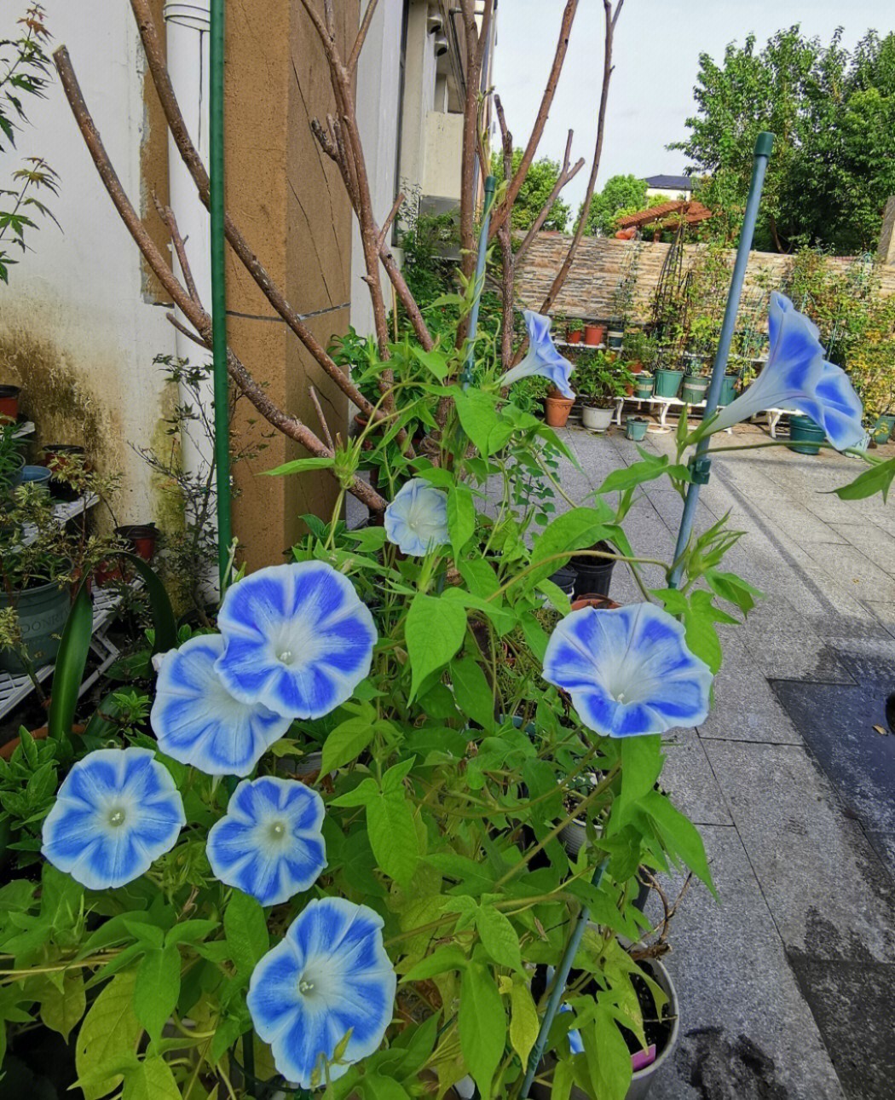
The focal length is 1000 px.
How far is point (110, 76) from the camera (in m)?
1.454
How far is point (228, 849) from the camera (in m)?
0.648
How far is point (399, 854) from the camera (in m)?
0.629
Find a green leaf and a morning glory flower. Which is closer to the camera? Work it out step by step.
Green leaf: pixel (71, 664), depth: about 97.1 cm
Morning glory flower: pixel (325, 990), depth: about 62.6 cm
Comparison: 62.6 < 97.1
Closer to the camera: morning glory flower
